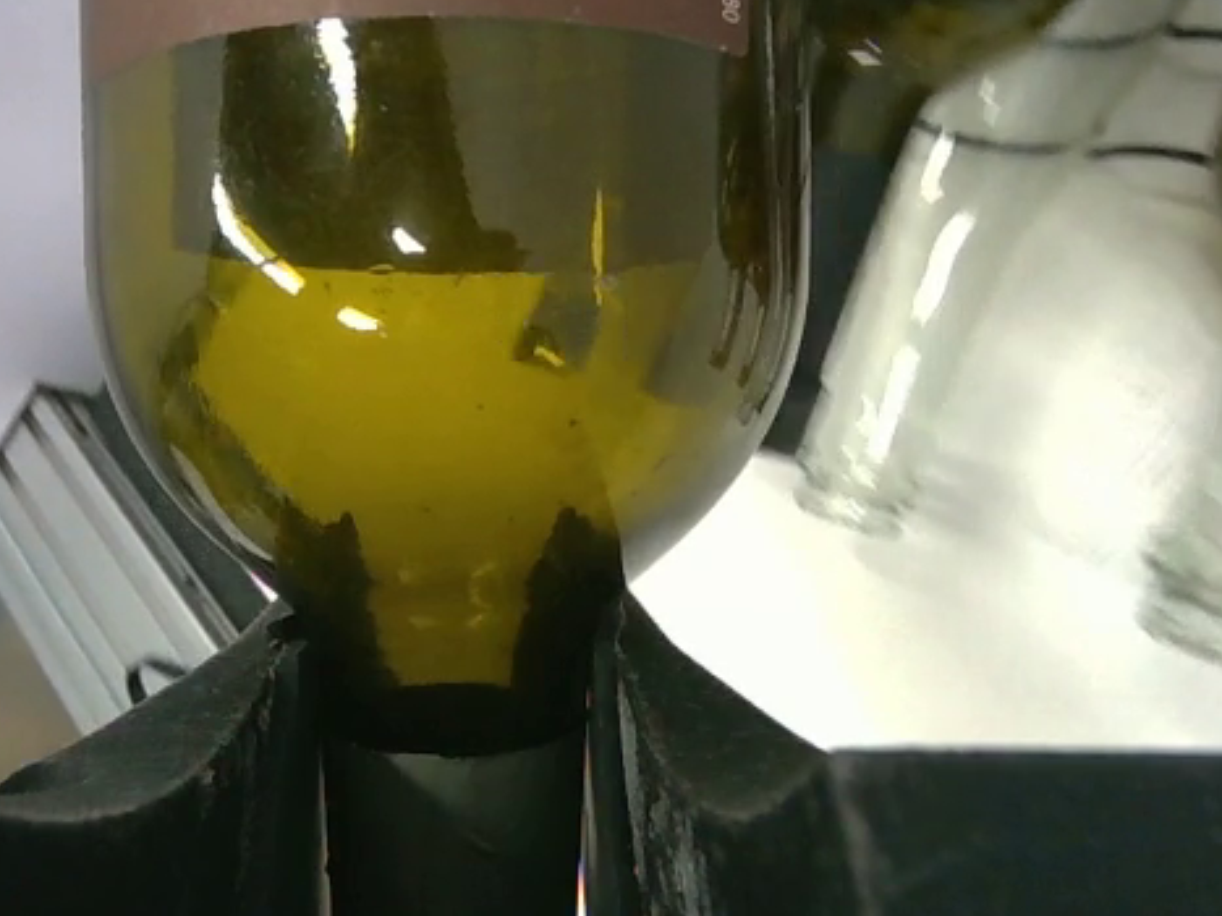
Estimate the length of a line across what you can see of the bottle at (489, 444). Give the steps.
Real size ≈ 6.7 cm
Edge pixels: (145, 444), (754, 444)
Size in the image = 754 - 145 = 609 px
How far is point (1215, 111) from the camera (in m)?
0.29
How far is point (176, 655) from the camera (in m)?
0.47
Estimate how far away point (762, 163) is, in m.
0.11
